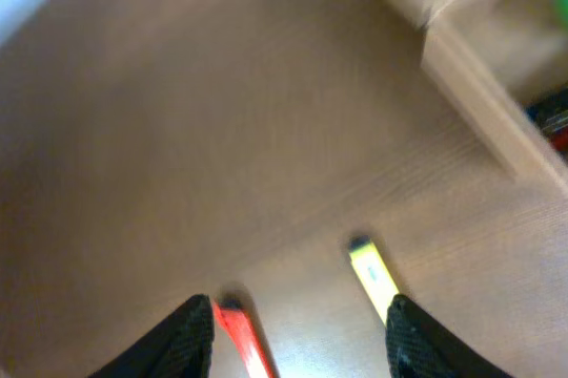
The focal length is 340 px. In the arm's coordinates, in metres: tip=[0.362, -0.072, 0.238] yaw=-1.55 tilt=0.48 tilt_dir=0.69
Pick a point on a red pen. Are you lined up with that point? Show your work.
Red pen: at (242, 336)
Going straight down, the gripper lands at: (382, 206)
Error right in the image ≈ -0.145 m
Error up in the image ≈ -0.151 m
Image right, in the arm's axes = (cos(yaw), sin(yaw)) = (cos(-1.55), sin(-1.55)) = (0.021, -1.000)
Image up, in the arm's axes = (-sin(yaw), cos(yaw)) = (1.000, 0.021)
Move = error right · image right + error up · image up = -0.145 · (0.021, -1.000) + (-0.151) · (1.000, 0.021) = (-0.154, 0.142) m
Target = tip + move = (0.362, -0.072) + (-0.154, 0.142) = (0.208, 0.070) m
Length of the move = √((-0.154)² + 0.142²) = 0.209 m
Lined up (within 0.02 m)? 0.209 ≥ 0.02, so no
